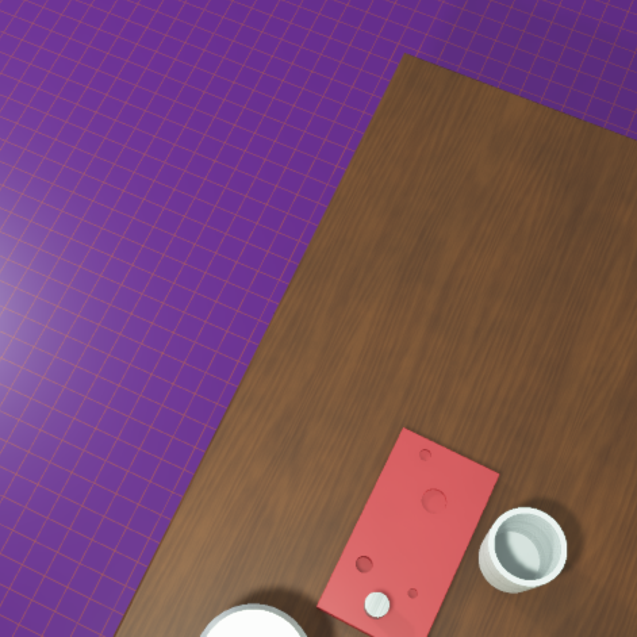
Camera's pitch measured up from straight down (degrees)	21
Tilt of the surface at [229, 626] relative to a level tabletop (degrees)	1
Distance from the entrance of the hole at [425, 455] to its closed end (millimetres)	4
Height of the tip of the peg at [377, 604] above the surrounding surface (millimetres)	15
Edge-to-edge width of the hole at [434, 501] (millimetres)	18
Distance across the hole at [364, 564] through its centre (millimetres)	12
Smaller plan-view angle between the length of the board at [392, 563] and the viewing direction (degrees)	22
